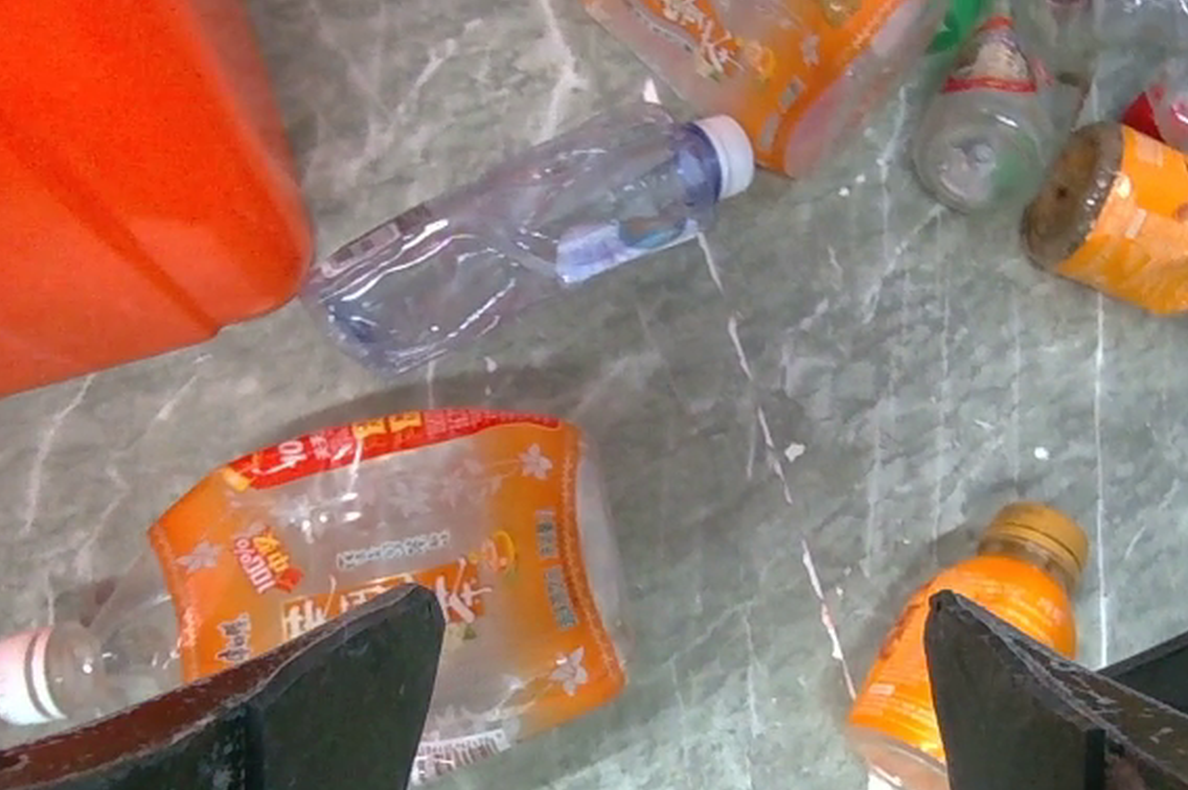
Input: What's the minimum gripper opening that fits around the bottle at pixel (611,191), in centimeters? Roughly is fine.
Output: About 5cm
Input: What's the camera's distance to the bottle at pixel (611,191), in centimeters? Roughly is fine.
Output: About 34cm
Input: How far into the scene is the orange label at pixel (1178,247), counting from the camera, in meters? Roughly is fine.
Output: About 0.37m
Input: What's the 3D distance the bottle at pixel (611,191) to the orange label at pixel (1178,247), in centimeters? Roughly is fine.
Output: About 23cm
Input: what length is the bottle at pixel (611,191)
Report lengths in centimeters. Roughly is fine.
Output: About 18cm
